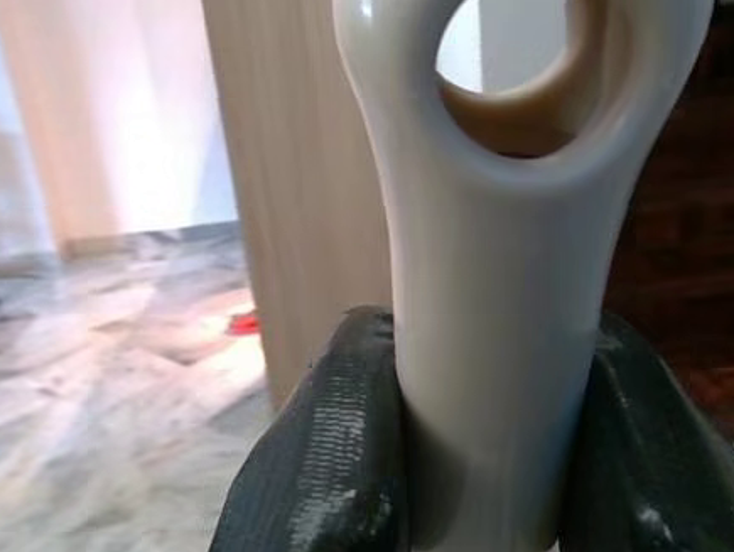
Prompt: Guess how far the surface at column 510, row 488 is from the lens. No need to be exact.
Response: 72 millimetres

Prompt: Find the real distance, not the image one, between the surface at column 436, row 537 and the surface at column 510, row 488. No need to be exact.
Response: 11 millimetres

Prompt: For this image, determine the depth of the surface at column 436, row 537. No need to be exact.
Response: 77 millimetres

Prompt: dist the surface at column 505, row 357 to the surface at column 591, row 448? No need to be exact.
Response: 16 millimetres

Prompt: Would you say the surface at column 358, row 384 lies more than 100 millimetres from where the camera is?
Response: no

